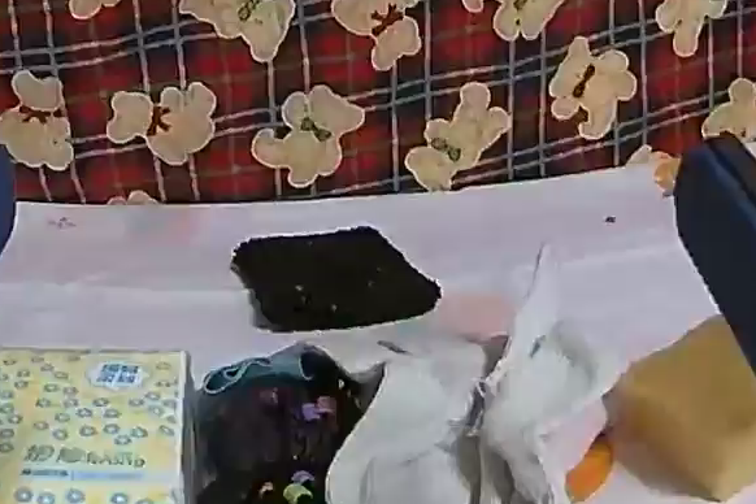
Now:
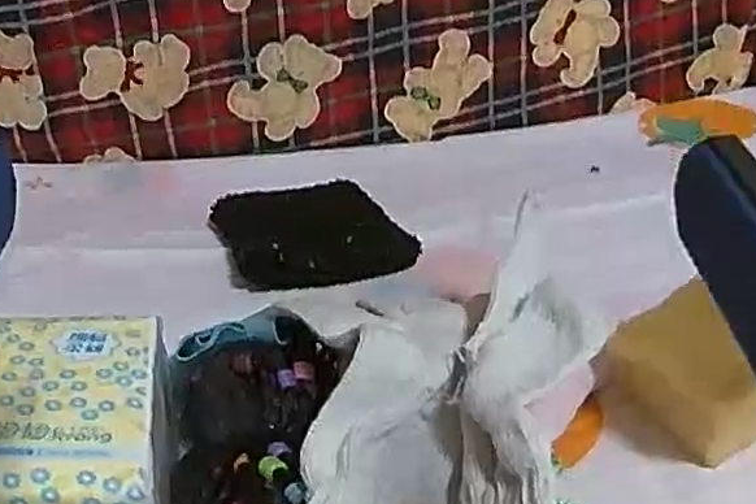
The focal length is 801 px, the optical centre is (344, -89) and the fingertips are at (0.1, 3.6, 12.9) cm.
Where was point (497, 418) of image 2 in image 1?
[515, 448]
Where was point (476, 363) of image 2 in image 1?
[494, 397]
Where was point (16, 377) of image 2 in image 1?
[50, 404]
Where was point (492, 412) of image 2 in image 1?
[510, 442]
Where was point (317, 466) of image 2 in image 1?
[341, 493]
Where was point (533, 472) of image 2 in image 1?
[548, 497]
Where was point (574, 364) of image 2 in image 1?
[588, 399]
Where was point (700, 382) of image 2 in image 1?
[709, 419]
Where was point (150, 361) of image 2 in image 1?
[180, 393]
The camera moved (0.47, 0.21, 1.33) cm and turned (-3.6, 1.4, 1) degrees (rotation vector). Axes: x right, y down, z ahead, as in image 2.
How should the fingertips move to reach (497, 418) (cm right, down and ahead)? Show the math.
In image 1: (515, 448)
Lens distortion: too large to triangulate
Depth by eye ≈ 16.3 cm
Right of the camera ≈ 3.7 cm
Down from the camera ≈ 12.3 cm
From the fingertips = (right, down, depth) - fingertips = (3.7, 12.3, 16.3) - (0.1, 3.6, 12.9) = (3.6, 8.7, 3.4) cm
If I closed now, would that point be between the fingertips? no
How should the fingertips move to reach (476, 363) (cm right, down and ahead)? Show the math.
In image 1: (494, 397)
Lens distortion: too large to triangulate
Depth by eye ≈ 18.9 cm
Right of the camera ≈ 3.6 cm
Down from the camera ≈ 12.2 cm
From the fingertips = (right, down, depth) - fingertips = (3.6, 12.2, 18.9) - (0.1, 3.6, 12.9) = (3.5, 8.6, 6.0) cm
If I closed now, would that point be between the fingertips? no
